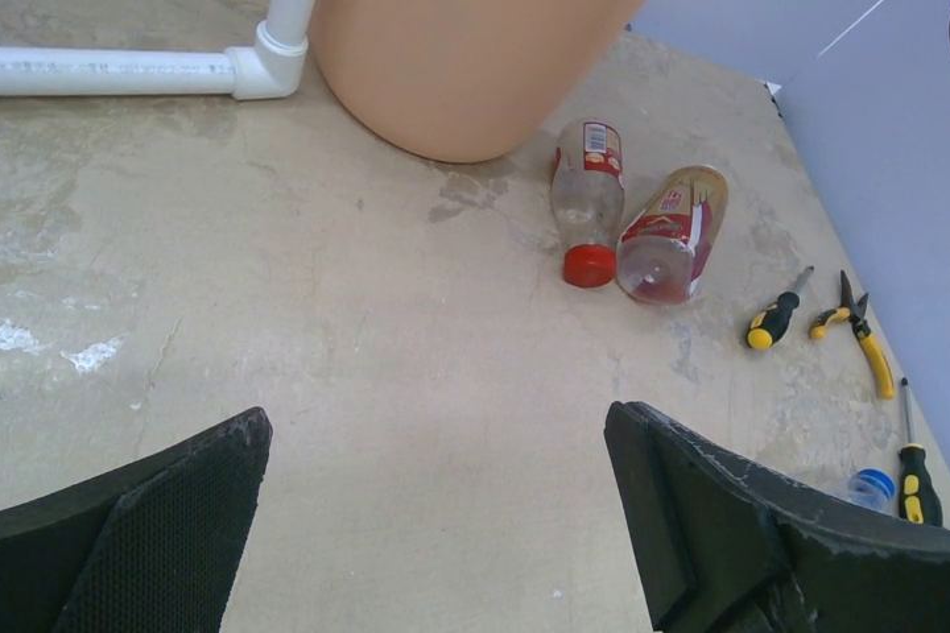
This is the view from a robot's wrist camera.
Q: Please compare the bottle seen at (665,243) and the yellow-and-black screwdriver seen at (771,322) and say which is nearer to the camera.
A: the bottle
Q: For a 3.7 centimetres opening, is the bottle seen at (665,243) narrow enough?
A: no
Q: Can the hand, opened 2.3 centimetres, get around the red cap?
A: no
